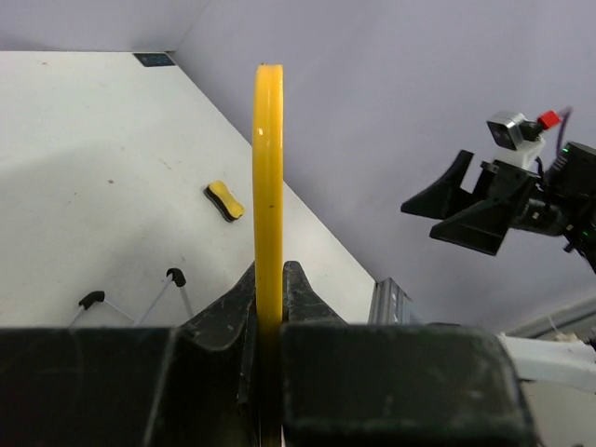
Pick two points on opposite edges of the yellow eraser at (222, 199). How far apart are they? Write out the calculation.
Real size ~ 7.2 cm
Endpoints: (210, 183), (237, 217)
Apparent size = sqrt((237 - 210)**2 + (217 - 183)**2) = 43 px
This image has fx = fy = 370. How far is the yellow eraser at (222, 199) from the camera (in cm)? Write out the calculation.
Distance = focal length * real size / apparent size = 370 * 7.2 / 43 = 62.0 cm
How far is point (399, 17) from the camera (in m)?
0.692
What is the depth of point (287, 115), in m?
0.823
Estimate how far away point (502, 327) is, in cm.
90.3
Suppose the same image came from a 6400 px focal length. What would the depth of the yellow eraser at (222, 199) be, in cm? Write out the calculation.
Distance = focal length * real size / apparent size = 6400 * 7.2 / 43 = 1071.6 cm
